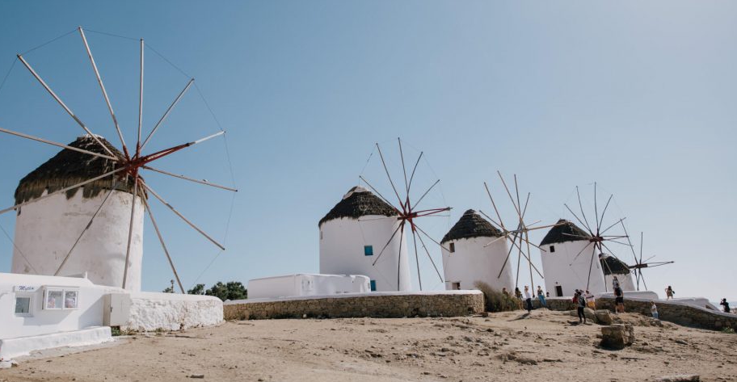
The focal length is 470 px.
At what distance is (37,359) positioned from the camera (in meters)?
6.94

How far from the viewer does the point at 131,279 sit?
14305mm

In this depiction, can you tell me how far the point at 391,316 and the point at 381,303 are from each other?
0.61m

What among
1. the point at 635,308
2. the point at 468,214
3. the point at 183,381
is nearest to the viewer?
the point at 183,381

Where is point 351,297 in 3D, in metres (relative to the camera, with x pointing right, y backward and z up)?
(-0.62, -17.38, -3.96)

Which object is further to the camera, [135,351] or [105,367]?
[135,351]

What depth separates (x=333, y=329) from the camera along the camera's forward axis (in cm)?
1287

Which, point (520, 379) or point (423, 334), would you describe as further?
point (423, 334)

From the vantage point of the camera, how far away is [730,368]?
1065 centimetres

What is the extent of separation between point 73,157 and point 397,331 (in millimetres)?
11204

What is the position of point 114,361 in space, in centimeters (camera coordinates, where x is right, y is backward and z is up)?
(-397, -720, -267)

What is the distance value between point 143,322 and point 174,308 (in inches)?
45.3

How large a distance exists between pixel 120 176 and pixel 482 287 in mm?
17125

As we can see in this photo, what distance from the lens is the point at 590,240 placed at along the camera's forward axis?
31.0 metres

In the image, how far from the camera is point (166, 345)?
910cm

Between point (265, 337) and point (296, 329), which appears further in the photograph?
point (296, 329)

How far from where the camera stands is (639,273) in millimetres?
35113

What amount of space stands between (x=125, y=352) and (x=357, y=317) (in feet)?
31.8

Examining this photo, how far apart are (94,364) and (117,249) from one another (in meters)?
7.96

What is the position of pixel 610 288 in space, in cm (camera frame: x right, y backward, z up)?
(1693, -3348, -686)

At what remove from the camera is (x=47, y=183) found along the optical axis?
45.4ft

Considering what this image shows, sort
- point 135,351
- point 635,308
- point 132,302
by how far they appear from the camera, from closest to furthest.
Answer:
point 135,351 < point 132,302 < point 635,308

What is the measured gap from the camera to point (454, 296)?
59.2 feet
